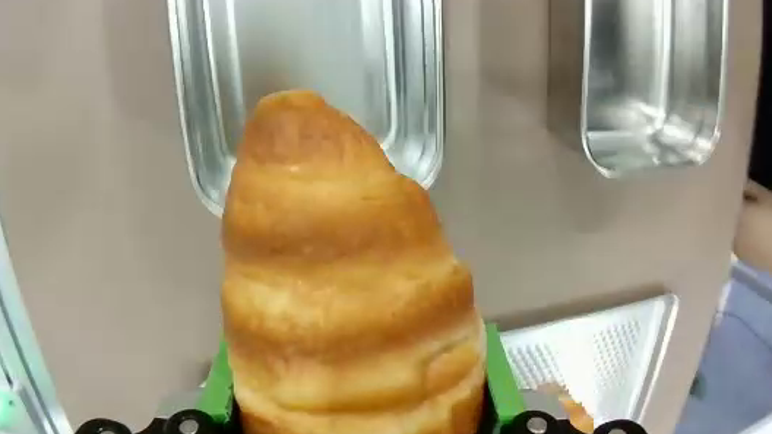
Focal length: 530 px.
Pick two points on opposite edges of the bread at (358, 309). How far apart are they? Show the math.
Actual span ≈ 5.3 cm
Opposite edges: (223, 328), (473, 294)
Apparent span = sqrt((473 - 223)^2 + (328 - 294)^2) = 252 px
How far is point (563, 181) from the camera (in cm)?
35.7
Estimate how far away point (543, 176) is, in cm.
35.1
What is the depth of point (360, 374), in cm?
9.5
